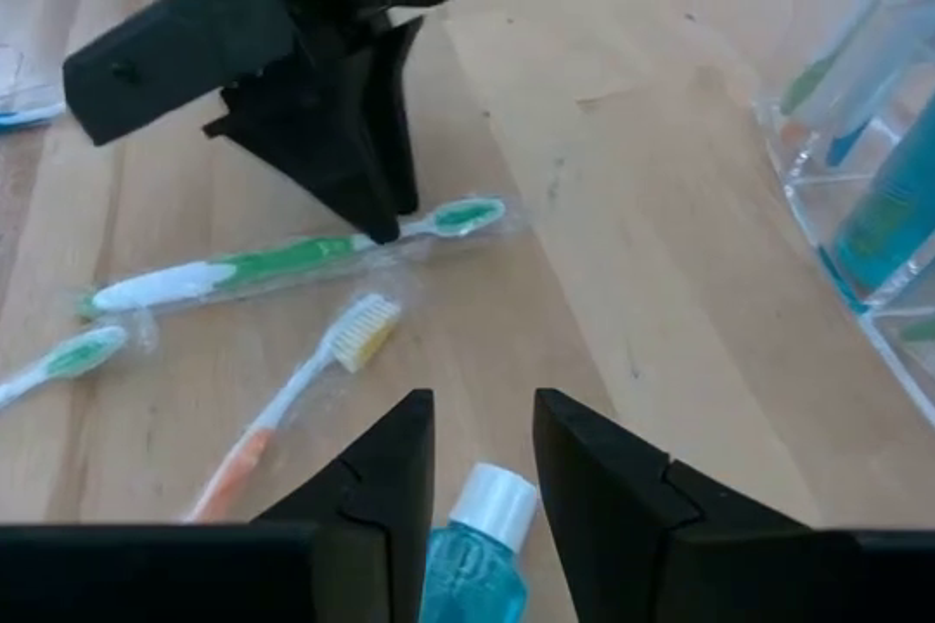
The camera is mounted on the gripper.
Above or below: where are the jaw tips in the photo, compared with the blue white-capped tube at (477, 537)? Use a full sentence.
The jaw tips appear above the blue white-capped tube at (477, 537) in the photo.
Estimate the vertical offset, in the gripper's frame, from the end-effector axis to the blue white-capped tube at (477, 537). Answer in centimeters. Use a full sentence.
In the end effector's frame, the vertical correction needed to align with the blue white-capped tube at (477, 537) is 6 centimeters down.
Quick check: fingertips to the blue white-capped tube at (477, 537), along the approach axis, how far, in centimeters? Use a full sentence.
Counting only the direction the gripper points, the blue white-capped tube at (477, 537) is ahead of the jaw tips by 3 centimeters.
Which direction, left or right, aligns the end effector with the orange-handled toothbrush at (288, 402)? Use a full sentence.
Compared with the jaws, the orange-handled toothbrush at (288, 402) is off to the left.
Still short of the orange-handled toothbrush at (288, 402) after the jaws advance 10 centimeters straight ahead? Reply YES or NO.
NO
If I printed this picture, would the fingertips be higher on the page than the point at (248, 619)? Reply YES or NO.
YES.
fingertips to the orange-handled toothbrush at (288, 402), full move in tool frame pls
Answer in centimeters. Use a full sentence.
The fingertips will meet the orange-handled toothbrush at (288, 402) after a gripper-frame move of 6 centimeters left, 5 centimeters down and 8 centimeters forward.
